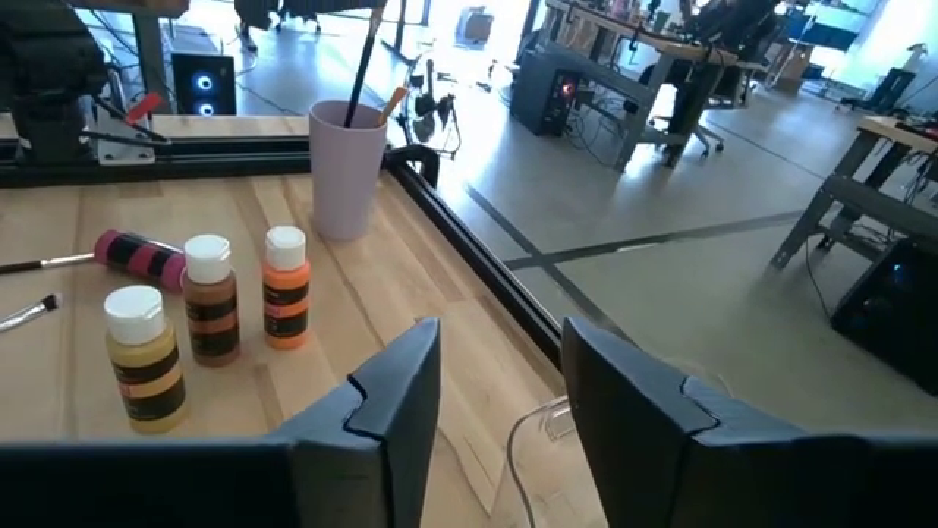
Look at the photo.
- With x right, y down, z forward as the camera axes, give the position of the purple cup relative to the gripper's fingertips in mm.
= -125, -124, 345
